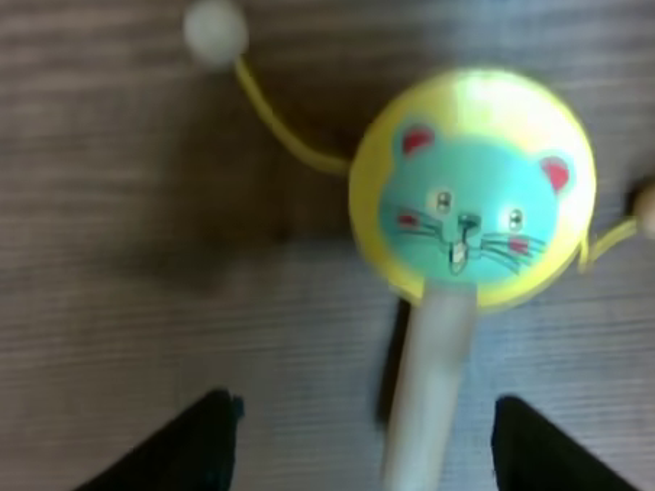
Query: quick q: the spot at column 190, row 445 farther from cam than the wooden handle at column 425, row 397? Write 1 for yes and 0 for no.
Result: 0
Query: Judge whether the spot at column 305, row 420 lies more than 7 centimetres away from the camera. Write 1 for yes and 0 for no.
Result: 1
